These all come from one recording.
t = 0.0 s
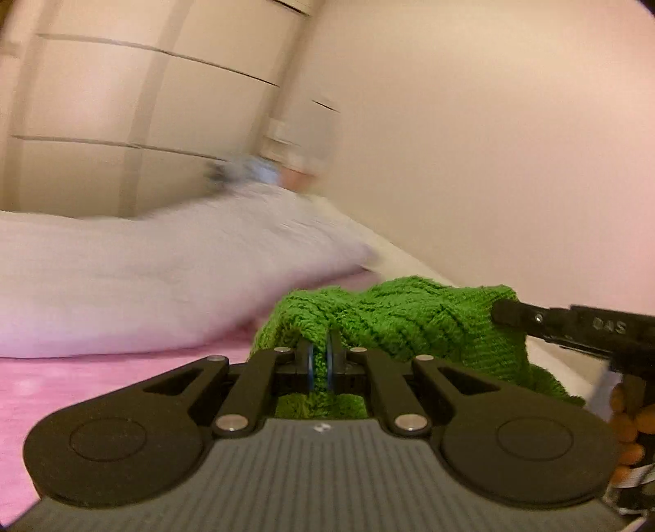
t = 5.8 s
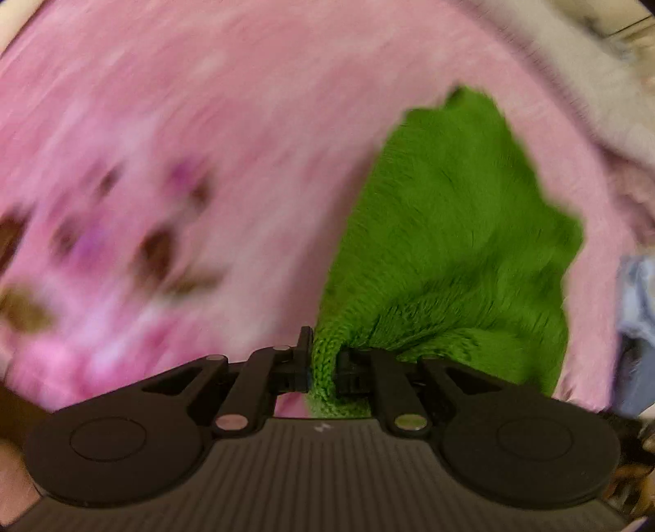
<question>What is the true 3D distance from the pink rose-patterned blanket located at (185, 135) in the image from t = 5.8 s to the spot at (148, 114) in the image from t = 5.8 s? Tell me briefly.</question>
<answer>Estimated: 4.2 cm.</answer>
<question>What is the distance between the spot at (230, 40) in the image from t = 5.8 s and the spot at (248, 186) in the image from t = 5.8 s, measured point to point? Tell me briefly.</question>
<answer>Straight line: 17.1 cm.</answer>
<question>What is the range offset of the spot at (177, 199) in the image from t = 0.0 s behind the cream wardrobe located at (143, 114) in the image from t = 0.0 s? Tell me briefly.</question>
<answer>by 40.8 cm</answer>
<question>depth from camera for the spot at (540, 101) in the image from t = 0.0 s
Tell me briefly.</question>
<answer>78.6 cm or so.</answer>
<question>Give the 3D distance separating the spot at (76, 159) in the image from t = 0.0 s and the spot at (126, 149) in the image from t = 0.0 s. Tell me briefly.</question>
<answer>Approximately 32.9 cm.</answer>
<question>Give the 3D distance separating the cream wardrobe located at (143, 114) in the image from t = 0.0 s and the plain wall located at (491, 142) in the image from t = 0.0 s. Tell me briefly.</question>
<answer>Approximately 176.0 cm.</answer>
